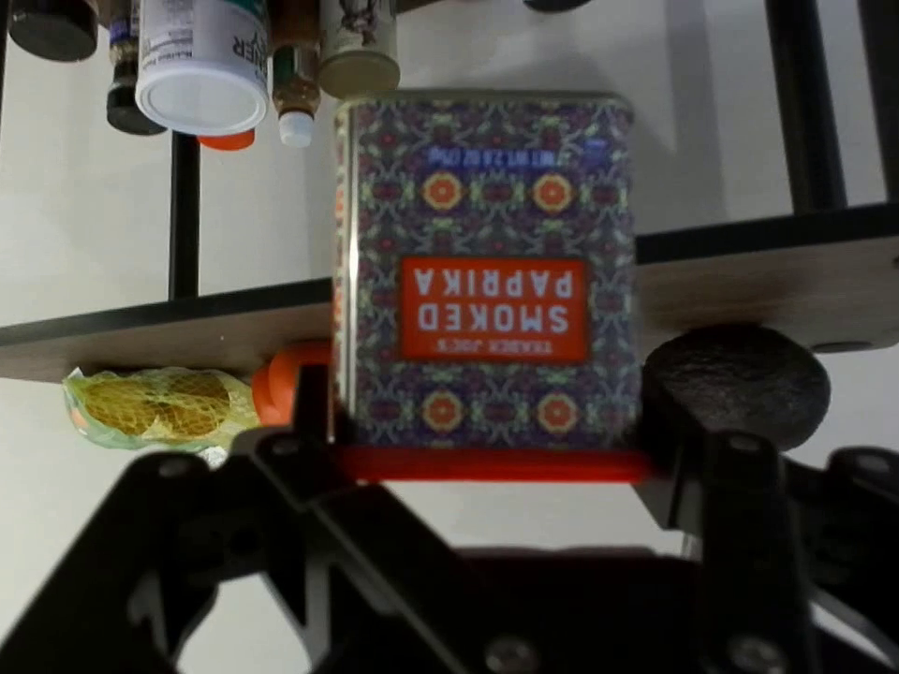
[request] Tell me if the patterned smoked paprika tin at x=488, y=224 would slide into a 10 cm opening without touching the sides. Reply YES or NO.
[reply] YES
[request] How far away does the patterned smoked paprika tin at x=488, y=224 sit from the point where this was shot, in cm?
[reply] Approximately 13.9 cm.
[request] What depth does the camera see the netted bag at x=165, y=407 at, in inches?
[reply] About 19.5 in from the camera.
